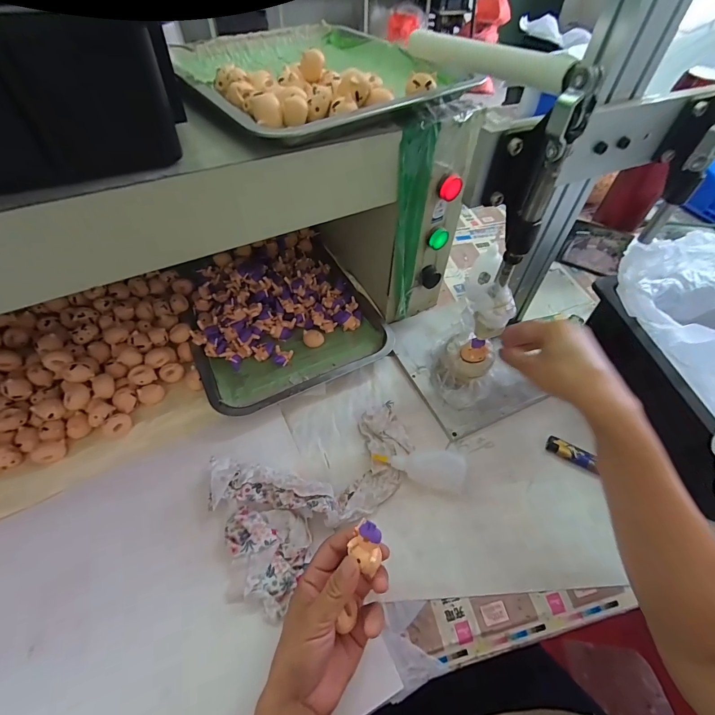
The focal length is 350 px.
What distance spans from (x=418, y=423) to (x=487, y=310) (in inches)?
7.13

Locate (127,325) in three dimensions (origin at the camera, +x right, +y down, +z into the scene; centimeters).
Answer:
(-30.4, -4.2, 46.6)

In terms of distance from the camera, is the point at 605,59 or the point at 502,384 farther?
the point at 502,384

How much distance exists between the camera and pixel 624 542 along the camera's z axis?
305 mm

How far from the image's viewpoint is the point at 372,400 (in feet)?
1.55

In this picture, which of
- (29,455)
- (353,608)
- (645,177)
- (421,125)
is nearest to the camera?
(353,608)

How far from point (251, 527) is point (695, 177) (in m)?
0.58

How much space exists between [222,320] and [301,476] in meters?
0.24

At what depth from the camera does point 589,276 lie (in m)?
0.63

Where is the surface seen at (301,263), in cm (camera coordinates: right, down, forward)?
(-9.2, -15.4, 57.9)

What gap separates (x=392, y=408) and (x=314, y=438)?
111 mm

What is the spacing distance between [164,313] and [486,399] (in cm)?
45.5

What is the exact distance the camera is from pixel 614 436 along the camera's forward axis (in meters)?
0.30

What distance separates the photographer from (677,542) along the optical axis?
27.5 centimetres

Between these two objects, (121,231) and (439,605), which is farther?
(121,231)

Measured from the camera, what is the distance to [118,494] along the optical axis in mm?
408

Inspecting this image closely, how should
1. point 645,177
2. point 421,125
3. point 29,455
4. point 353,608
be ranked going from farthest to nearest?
point 645,177, point 29,455, point 421,125, point 353,608

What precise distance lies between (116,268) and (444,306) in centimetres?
55.8

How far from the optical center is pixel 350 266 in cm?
57.8

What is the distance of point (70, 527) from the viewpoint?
0.39 meters

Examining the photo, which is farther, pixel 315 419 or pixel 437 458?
pixel 315 419

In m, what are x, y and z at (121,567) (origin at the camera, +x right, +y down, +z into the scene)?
(-0.262, 0.234, 0.394)

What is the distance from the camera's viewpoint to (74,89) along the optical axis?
0.22 m
